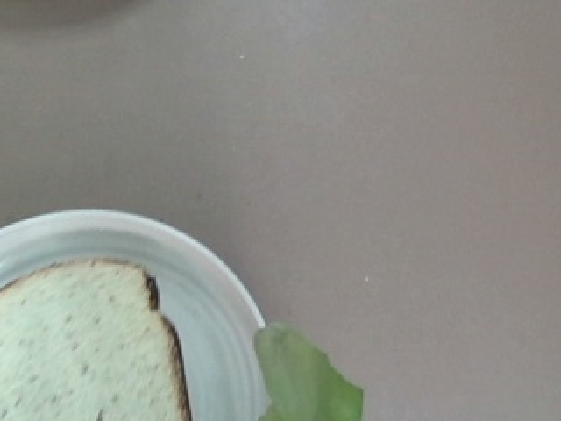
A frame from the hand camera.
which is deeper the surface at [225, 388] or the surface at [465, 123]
surface at [465, 123]
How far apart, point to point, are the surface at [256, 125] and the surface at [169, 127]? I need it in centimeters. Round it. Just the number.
5
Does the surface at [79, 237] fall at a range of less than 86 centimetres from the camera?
Yes
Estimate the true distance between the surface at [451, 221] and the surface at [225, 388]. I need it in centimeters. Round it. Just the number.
16
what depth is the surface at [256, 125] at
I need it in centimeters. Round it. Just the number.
41
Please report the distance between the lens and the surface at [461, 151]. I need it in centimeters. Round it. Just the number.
40
